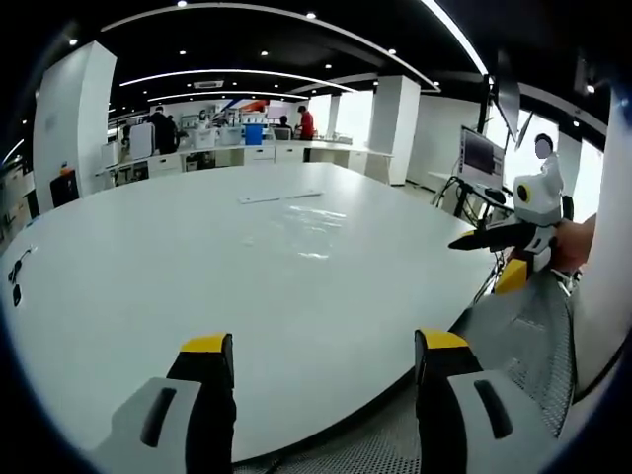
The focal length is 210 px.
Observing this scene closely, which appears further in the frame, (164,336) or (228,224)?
(228,224)

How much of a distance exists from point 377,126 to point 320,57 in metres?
2.15

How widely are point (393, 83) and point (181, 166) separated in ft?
14.25

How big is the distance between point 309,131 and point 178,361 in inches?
193.12

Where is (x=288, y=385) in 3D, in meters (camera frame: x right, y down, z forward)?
(-0.035, 0.157, 0.179)

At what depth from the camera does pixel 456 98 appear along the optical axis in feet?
10.36

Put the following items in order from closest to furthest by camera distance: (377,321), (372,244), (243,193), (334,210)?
1. (377,321)
2. (372,244)
3. (334,210)
4. (243,193)

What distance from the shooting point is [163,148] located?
206.0 cm

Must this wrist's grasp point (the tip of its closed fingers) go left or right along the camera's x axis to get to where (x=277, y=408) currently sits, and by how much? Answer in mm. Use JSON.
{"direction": "left", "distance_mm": 41}

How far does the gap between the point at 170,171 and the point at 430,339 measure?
114.30 inches

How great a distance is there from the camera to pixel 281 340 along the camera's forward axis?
231mm

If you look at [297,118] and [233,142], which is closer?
[233,142]

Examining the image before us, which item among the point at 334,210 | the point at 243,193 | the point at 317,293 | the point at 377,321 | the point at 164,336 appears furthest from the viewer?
the point at 243,193

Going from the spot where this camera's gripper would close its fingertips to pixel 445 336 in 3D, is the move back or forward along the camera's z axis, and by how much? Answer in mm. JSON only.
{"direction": "back", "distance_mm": 37}

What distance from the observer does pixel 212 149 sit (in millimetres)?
2094

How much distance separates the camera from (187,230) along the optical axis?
421 millimetres

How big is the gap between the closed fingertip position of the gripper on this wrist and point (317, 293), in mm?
191

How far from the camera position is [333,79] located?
472.3 cm

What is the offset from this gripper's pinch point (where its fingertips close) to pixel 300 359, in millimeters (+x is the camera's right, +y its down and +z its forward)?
(-22, 91, 85)

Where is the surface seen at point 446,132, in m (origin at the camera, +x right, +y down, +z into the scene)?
(2.823, -2.361, 3.665)

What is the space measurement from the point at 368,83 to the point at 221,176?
5.78m

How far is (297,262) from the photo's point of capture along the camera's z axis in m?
0.38

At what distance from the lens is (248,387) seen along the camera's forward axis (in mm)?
167

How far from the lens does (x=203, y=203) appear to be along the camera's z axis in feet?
1.86

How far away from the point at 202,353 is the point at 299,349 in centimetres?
16.8

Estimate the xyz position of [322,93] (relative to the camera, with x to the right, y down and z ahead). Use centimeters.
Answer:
(1.4, -469.5, 564.2)

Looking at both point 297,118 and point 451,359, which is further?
point 297,118
